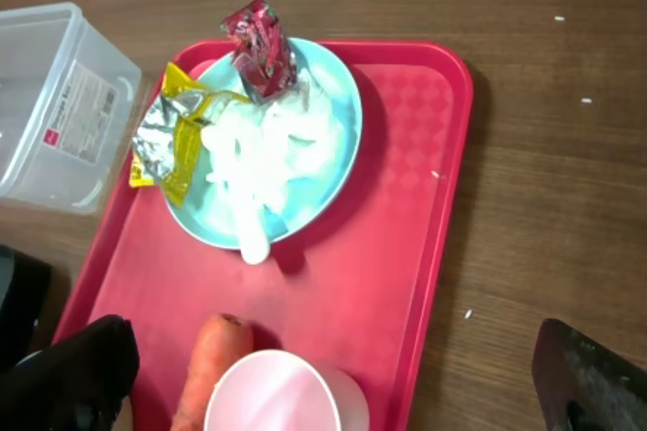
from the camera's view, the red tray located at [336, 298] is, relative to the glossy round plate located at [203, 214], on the right.
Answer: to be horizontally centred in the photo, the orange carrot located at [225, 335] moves right.
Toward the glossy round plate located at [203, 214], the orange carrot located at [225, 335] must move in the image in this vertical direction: up.
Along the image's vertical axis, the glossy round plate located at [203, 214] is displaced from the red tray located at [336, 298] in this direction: up.
